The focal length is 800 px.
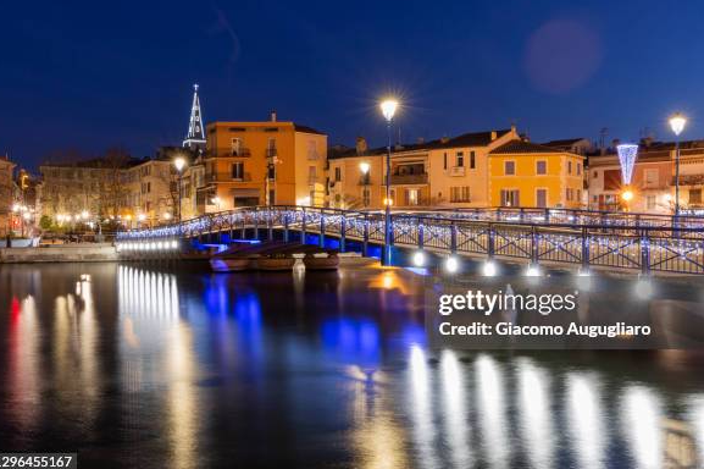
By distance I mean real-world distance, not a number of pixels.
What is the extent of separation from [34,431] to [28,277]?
41.3 meters

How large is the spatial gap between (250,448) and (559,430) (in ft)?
15.0

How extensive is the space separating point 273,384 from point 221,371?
1.92 meters

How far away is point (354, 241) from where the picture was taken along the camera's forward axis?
115 ft

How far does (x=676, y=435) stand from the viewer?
38.4 ft

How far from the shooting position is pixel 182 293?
39.3m

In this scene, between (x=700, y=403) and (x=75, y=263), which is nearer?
(x=700, y=403)

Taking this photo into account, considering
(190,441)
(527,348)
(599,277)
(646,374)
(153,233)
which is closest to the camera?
(190,441)

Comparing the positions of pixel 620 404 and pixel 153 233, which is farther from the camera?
pixel 153 233

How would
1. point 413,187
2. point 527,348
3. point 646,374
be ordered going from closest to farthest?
point 646,374, point 527,348, point 413,187

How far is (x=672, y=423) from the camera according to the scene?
12406mm

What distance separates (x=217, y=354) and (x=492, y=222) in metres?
9.94

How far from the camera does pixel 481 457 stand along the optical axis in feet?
35.1

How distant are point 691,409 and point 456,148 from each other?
6472cm

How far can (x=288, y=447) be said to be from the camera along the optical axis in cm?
1135

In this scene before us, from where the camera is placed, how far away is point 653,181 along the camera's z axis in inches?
2937

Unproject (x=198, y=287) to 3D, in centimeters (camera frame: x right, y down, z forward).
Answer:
(-825, 285, 4320)

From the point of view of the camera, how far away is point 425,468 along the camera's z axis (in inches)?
405

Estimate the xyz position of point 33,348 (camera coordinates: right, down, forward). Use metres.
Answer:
(-8.33, 2.99, 21.11)

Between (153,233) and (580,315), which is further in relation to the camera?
(153,233)

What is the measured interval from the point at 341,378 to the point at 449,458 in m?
6.19

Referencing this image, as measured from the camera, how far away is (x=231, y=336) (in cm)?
2332

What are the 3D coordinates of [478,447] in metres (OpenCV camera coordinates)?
(1.76, 2.96, 11.17)
